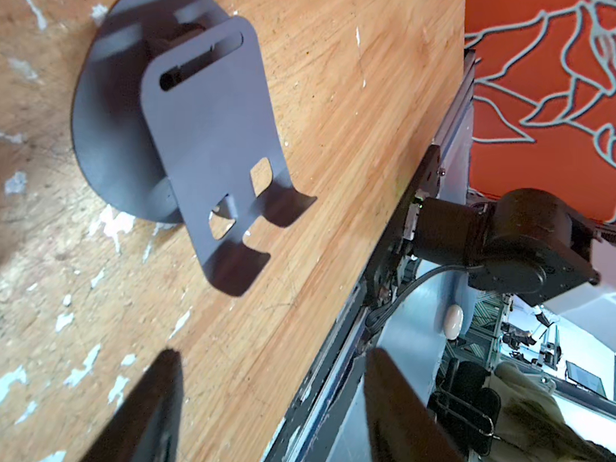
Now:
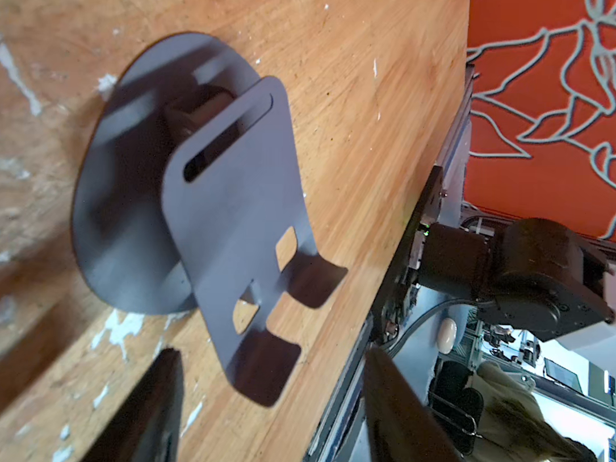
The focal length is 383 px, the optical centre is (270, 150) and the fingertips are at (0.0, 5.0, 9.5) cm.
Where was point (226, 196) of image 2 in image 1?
[201, 112]
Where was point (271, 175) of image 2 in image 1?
[242, 104]
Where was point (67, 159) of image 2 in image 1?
[68, 69]
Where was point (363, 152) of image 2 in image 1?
[348, 114]
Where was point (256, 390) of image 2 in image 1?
[232, 284]
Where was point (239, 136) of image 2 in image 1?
[211, 62]
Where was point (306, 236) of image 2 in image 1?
[281, 168]
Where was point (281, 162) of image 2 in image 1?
[252, 93]
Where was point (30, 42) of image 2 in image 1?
out of view
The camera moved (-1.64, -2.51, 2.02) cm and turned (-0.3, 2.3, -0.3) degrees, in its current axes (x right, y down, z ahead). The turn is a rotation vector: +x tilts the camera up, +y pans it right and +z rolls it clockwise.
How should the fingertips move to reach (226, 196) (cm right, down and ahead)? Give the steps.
In image 1: (201, 112)
Lens distortion: small
Corrected for the turn = (201, 112) rotated by (0.3, -2.3, 0.3) degrees = (185, 109)
Shift in y = 109 - 196 = -87 px
Pixels from centre = 109 - 150 = -41 px
Depth = (focal length * move down - pixels from centre * move ahead) / shift = (383 * (-2.51) - (-41) * 2.02) / (-87) = (-961.33 - (-82.82)) / (-87) = -878.51 / (-87) = 10.1 cm
Right of the camera = (x - centre x) * depth / focal length = (226 - 270) * 10.1 / 383 = -1.2 cm
Down from the camera = (y - centre y) * depth / focal length = (196 - 150) * 10.1 / 383 = 1.2 cm
From the fingertips = (right, down, depth) - fingertips = (-1.2, 1.2, 10.1) - (0.0, 5.0, 9.5) = (-1.2, -3.8, 0.6) cm
Is that point where the fingertips would close? no
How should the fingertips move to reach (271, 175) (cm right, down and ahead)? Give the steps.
In image 1: (242, 104)
Lens distortion: small
Corrected for the turn = (242, 104) rotated by (0.3, -2.3, 0.3) degrees = (227, 102)
Shift in y = 102 - 175 = -73 px
Pixels from centre = 102 - 150 = -48 px
Depth = (focal length * move down - pixels from centre * move ahead) / shift = (383 * (-2.51) - (-48) * 2.02) / (-73) = (-961.33 - (-96.96)) / (-73) = -864.37 / (-73) = 11.8 cm
Right of the camera = (x - centre x) * depth / focal length = (271 - 270) * 11.8 / 383 = 0.0 cm
Down from the camera = (y - centre y) * depth / focal length = (175 - 150) * 11.8 / 383 = 0.8 cm
From the fingertips = (right, down, depth) - fingertips = (0.0, 0.8, 11.8) - (0.0, 5.0, 9.5) = (0.0, -4.2, 2.3) cm
Is that point where the fingertips would close? no
